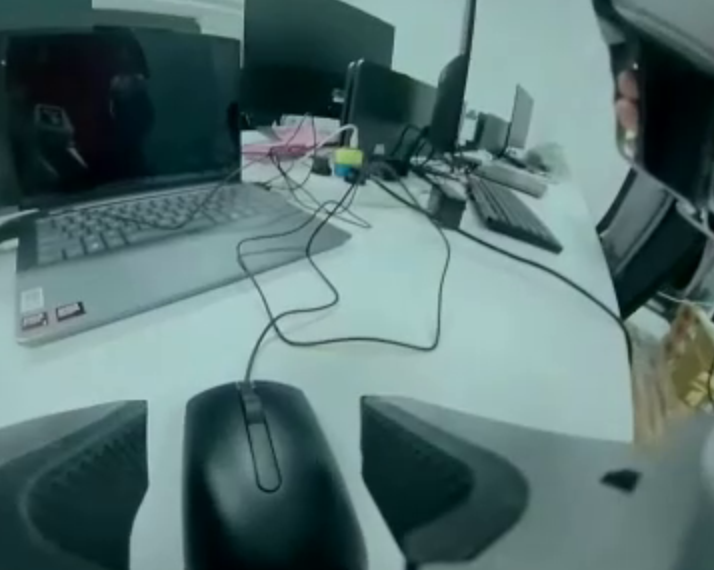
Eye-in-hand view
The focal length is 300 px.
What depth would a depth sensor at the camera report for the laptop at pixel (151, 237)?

23.6 cm

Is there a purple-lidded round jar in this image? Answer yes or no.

no

